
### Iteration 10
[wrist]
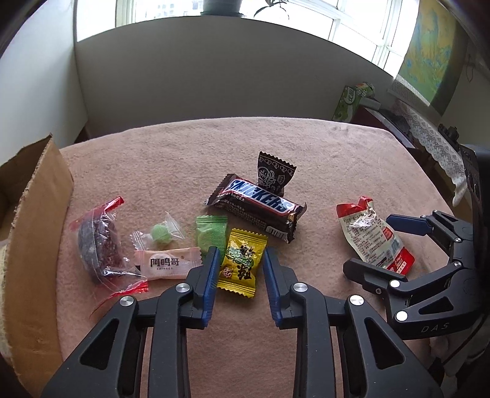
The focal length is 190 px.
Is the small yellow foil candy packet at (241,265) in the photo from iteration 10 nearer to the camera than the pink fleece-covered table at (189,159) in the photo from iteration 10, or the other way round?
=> The small yellow foil candy packet

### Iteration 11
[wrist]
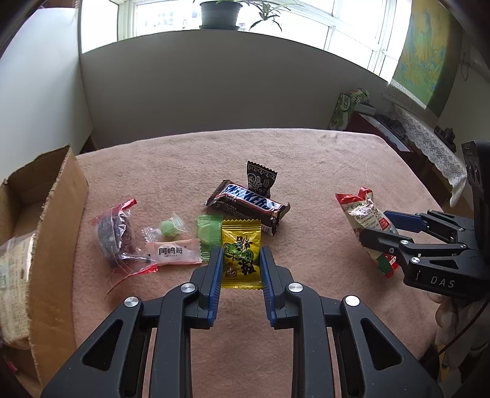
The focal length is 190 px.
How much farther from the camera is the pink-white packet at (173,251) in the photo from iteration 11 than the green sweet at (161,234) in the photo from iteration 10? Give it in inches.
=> 0.9 inches
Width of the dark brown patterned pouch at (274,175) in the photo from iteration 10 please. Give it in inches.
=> 1.0 inches
